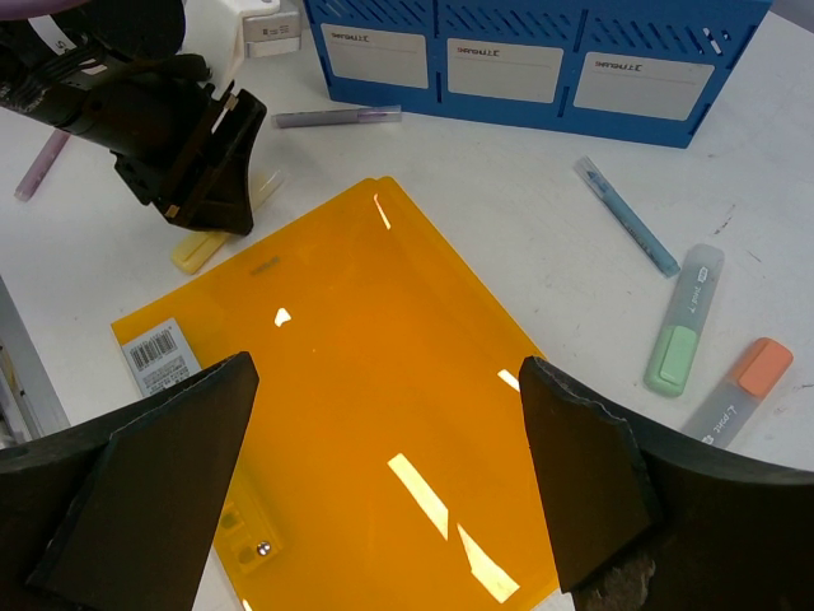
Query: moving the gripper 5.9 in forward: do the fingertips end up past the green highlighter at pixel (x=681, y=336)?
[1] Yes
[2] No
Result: [1] Yes
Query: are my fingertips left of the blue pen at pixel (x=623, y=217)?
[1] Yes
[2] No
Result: [1] Yes
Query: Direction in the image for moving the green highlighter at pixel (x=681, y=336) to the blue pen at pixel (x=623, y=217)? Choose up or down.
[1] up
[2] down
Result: [1] up
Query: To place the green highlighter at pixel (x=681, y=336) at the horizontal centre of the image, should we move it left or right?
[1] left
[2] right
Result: [1] left
